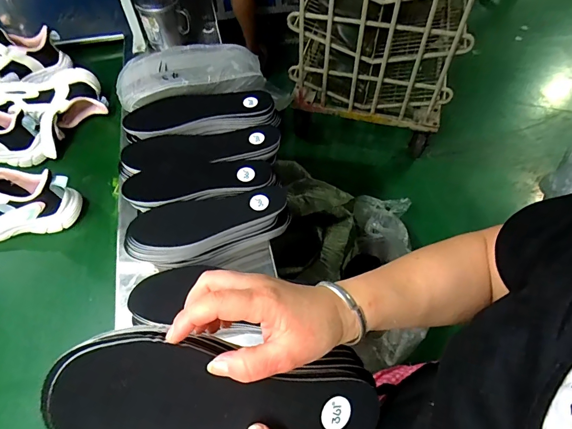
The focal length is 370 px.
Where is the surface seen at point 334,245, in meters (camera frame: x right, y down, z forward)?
(0.143, 0.091, 1.087)

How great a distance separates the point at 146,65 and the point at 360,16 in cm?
90.8

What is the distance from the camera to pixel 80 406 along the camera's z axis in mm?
222

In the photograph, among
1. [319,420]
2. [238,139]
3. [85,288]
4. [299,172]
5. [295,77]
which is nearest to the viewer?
[319,420]

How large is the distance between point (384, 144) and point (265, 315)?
5.387 feet

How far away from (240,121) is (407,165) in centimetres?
133.0

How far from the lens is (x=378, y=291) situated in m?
0.296

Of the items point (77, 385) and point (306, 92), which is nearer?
point (77, 385)

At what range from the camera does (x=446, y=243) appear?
1.151 feet

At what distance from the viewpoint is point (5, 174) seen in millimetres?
595

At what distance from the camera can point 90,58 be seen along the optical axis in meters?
1.046

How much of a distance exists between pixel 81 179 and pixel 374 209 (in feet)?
3.360

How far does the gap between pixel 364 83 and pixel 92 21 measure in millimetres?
1012

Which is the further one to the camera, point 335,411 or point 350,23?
point 350,23

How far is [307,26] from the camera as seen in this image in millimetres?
1432

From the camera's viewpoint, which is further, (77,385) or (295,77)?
(295,77)

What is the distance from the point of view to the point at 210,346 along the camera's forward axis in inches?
10.35

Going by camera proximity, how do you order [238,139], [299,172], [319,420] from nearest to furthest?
[319,420] → [238,139] → [299,172]

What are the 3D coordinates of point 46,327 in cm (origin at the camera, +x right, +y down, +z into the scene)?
(-35.4, 16.7, 54.5)

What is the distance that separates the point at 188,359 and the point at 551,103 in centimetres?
252.7

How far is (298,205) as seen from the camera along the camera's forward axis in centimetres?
113.3

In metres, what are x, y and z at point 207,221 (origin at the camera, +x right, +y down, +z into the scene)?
(-0.129, 0.011, 0.608)

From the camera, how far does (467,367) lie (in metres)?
0.227
